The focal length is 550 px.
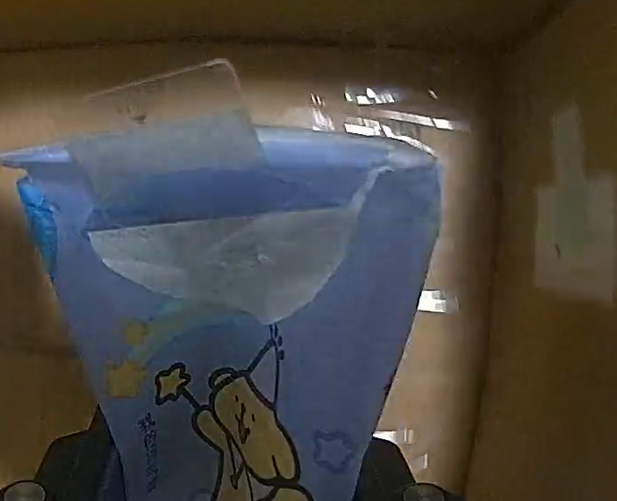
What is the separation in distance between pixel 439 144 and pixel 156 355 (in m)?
0.133

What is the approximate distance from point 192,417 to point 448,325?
12.8cm

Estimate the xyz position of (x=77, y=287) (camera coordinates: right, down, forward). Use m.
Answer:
(-0.028, 0.005, 0.064)

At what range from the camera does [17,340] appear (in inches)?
7.27

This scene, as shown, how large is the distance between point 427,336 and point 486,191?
51 mm

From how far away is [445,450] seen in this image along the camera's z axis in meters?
0.181

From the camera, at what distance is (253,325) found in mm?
64

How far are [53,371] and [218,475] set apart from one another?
0.142 meters

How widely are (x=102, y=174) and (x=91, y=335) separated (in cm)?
2.1

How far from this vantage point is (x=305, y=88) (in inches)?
6.83

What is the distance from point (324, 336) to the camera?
0.064 m

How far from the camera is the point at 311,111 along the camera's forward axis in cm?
17.4

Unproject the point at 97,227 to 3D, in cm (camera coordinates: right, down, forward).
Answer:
(-2.6, -0.3, 6.4)

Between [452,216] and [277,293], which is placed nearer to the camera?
[277,293]

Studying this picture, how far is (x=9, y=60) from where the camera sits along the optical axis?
6.76 inches

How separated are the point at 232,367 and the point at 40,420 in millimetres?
159

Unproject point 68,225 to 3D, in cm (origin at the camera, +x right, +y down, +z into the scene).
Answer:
(-2.9, -0.3, 6.3)

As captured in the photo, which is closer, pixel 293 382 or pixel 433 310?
pixel 293 382

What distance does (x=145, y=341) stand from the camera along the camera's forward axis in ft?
0.217

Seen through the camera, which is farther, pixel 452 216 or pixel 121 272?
pixel 452 216

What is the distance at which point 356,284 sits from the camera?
65 mm
